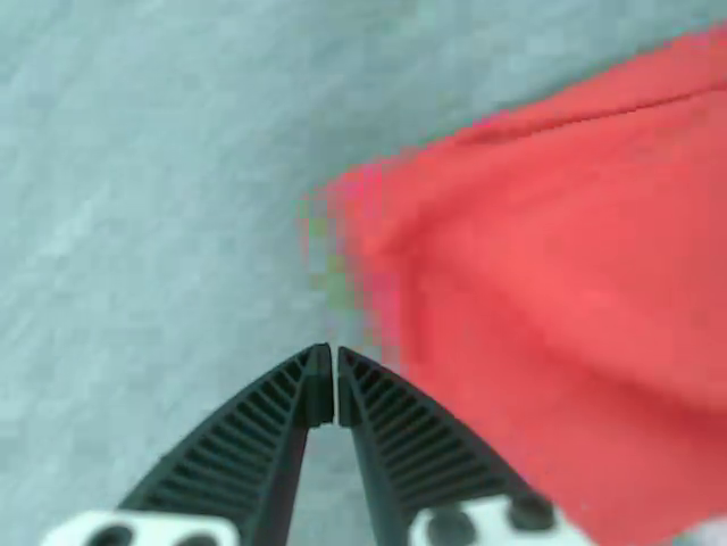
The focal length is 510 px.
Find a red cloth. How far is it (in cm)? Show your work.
Location: (539, 255)
Opposite edges: (523, 108), (691, 524)
Span in the image = √((691 - 523)² + (524 - 108)²) = 449 px
Real span ≈ 15.9 cm
Depth = focal length × real span / span in the image = 510 × 15.9 / 449 = 18.1 cm
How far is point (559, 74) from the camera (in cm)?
19.5
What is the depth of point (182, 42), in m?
0.195
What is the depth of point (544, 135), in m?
0.188
